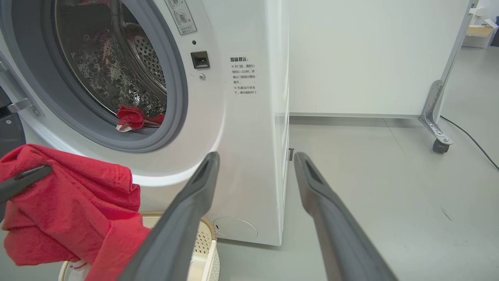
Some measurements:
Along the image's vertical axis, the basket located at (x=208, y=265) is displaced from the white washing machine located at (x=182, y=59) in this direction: down.
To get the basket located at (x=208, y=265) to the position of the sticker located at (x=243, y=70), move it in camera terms 6.3cm to the right, 29.2cm up and 9.4cm back.
